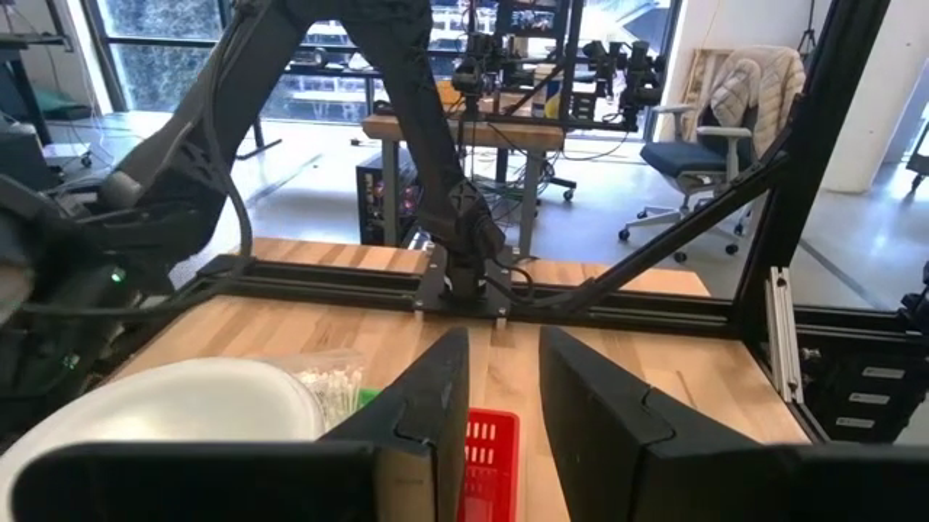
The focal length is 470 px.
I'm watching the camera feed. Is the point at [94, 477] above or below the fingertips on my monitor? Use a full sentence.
In the photo, the point at [94, 477] is below the fingertips.
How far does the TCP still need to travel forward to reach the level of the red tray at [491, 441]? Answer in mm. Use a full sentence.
Depth-wise, along the approach, the red tray at [491, 441] lies in front of the fingers by 229 mm.
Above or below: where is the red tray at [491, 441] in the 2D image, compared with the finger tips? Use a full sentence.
In the 2D image, the red tray at [491, 441] is below the finger tips.
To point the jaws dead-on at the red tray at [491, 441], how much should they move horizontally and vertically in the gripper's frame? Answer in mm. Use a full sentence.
The alignment correction needed for the red tray at [491, 441] in the gripper's frame is 9 mm to the right and 223 mm down.
